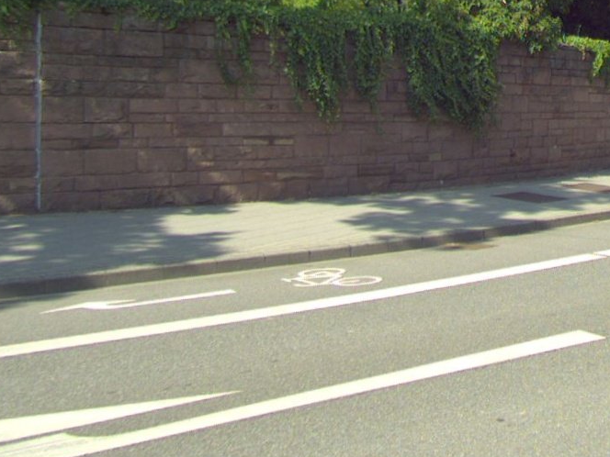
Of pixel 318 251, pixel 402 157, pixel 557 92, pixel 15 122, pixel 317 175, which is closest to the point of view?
pixel 318 251

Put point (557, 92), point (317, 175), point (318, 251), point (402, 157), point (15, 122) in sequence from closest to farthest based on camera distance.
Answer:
point (318, 251), point (15, 122), point (317, 175), point (402, 157), point (557, 92)

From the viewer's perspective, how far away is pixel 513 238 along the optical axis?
1039cm

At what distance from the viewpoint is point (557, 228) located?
37.0ft

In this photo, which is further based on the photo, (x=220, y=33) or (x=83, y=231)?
(x=220, y=33)

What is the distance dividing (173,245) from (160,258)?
62cm

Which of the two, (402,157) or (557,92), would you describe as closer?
(402,157)

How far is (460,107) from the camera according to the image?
45.6ft

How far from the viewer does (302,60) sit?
12.3m

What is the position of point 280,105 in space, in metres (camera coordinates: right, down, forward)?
(-0.31, -1.57, 12.28)

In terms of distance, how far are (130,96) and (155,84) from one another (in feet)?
1.05

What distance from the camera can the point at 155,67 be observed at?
1134cm

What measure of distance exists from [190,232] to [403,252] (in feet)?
7.40

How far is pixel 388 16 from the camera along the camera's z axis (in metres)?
13.1

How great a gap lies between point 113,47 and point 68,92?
72 centimetres

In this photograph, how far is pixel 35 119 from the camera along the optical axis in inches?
426

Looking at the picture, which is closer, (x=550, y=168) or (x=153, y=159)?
(x=153, y=159)

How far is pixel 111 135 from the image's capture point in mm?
11245

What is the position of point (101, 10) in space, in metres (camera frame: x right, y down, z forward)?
(-2.35, -2.47, 10.97)

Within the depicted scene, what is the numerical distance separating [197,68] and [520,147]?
251 inches

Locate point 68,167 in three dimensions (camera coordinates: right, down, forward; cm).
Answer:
(-267, -71, 1104)

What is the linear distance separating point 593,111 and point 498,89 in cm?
402

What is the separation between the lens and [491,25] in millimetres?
14362
